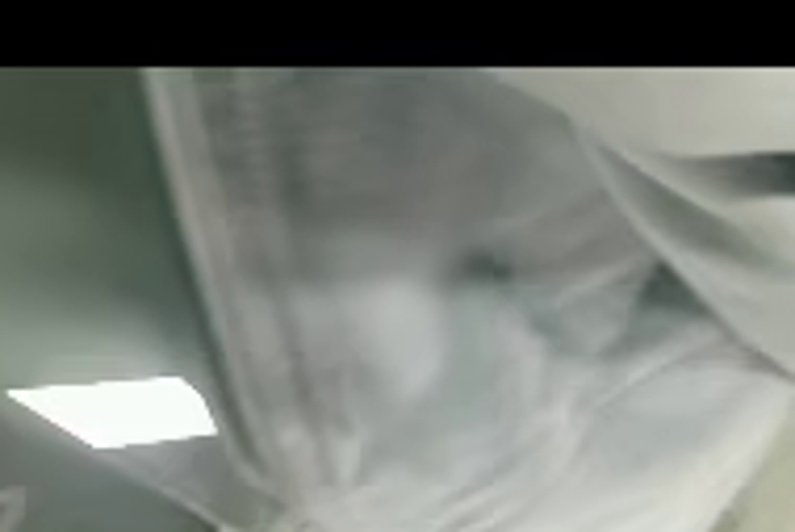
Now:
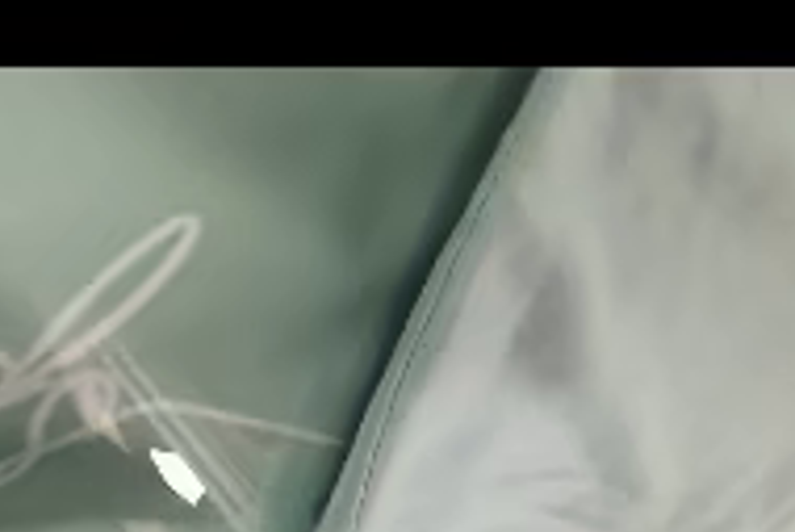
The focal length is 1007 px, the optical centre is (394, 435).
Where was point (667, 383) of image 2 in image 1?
out of view
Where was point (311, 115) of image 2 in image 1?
out of view
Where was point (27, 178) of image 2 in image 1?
out of view
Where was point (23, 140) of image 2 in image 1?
out of view
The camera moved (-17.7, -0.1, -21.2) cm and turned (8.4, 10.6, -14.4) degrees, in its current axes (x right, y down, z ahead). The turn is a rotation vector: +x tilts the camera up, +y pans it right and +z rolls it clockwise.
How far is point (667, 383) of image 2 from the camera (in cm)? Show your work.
Same point in image 1: out of view, so can't triangulate
Depth by eye ≈ 27.1 cm
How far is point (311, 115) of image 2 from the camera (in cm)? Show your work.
Same point in image 1: out of view, so can't triangulate
Depth by eye ≈ 14.2 cm
